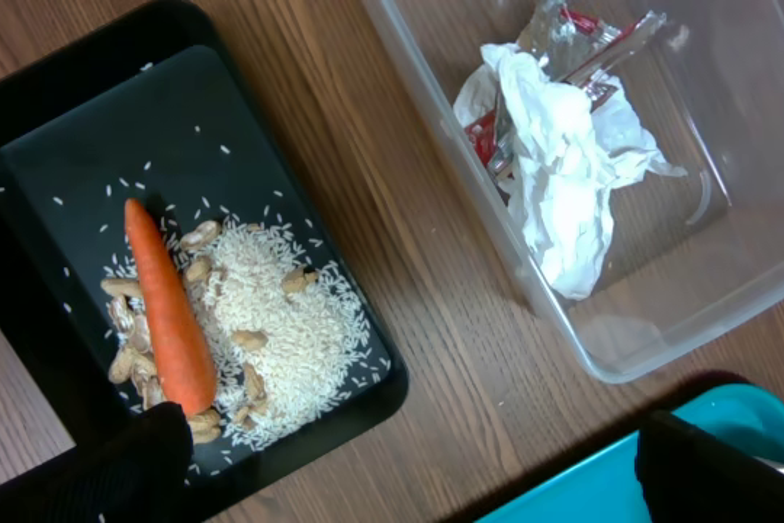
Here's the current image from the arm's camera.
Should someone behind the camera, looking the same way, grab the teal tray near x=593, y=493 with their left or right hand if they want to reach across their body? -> left
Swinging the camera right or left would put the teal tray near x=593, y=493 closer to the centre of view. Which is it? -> right
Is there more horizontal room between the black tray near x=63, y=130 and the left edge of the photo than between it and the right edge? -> no
